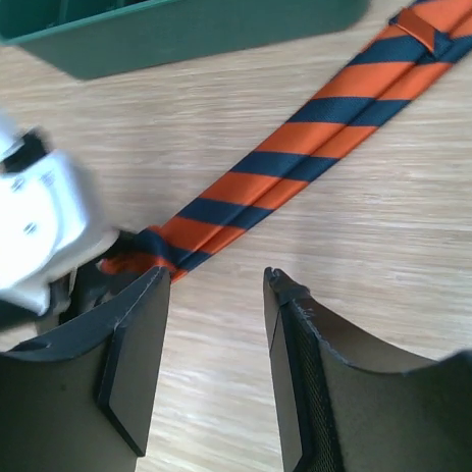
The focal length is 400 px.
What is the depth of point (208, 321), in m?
0.305
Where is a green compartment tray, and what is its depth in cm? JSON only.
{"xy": [90, 31], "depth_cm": 29.5}
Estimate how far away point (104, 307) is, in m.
0.101
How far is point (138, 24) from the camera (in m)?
0.285
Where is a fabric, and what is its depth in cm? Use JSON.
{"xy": [434, 32], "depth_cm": 24.9}
